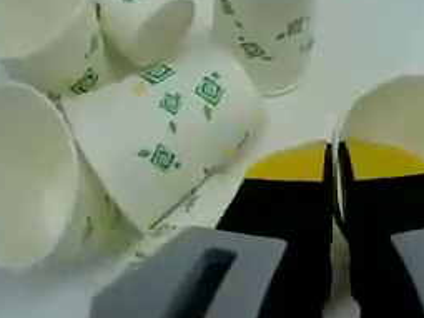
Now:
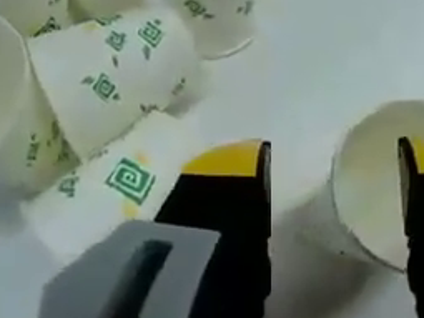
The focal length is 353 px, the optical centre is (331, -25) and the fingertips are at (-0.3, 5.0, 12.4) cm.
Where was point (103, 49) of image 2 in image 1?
[158, 114]
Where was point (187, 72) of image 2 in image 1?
[250, 125]
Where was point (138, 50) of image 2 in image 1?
[198, 111]
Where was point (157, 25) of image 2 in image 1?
[215, 80]
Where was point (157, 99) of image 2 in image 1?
[220, 159]
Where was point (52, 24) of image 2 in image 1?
[90, 74]
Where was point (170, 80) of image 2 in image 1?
[233, 138]
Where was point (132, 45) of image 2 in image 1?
[189, 107]
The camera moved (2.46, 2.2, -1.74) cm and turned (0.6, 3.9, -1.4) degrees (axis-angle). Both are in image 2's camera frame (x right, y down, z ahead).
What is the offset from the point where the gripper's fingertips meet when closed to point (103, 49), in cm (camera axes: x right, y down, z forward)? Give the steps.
In image 1: (158, 114)
Lens distortion: too large to triangulate
Depth: about 13.7 cm
Right of the camera: about -10.6 cm
Down from the camera: about 3.4 cm
From the fingertips = (right, down, depth) - fingertips = (-10.6, 3.4, 13.7) - (-0.3, 5.0, 12.4) = (-10.3, -1.6, 1.3) cm
Between the fingers? no
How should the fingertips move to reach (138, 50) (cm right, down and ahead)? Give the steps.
In image 1: (198, 111)
Lens distortion: significant, but it mostly cancels in the depth
With the camera's turn undone = (198, 111) rotated by (-0.6, -3.9, 1.4) degrees = (166, 116)
Shift in y = 116 - 50 = 66 px
Pixels from centre = 116 - (-25) = 141 px
Depth = (focal length * move down - pixels from centre * move ahead) / shift = (353 * 2.2 - 141 * (-1.74)) / 66 = (776.6 - (-245.34)) / 66 = 1021.94 / 66 = 15.5 cm
Right of the camera: about -9.6 cm
Down from the camera: about 3.7 cm
From the fingertips = (right, down, depth) - fingertips = (-9.6, 3.7, 15.5) - (-0.3, 5.0, 12.4) = (-9.3, -1.3, 3.1) cm
Between the fingers? no
